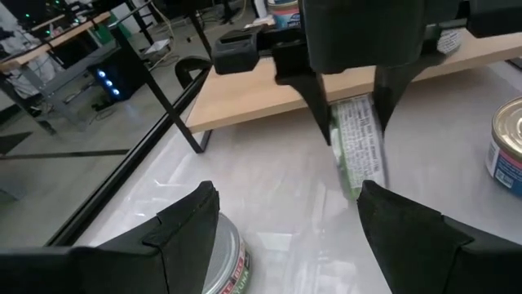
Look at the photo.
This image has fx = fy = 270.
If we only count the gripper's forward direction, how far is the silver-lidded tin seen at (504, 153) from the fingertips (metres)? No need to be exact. 0.08 metres or so.
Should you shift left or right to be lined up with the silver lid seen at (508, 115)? Right for the silver lid seen at (508, 115).
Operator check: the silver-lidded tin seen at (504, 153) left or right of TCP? Pretty sure it's right.
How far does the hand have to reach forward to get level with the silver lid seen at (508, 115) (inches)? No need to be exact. 4 inches forward.
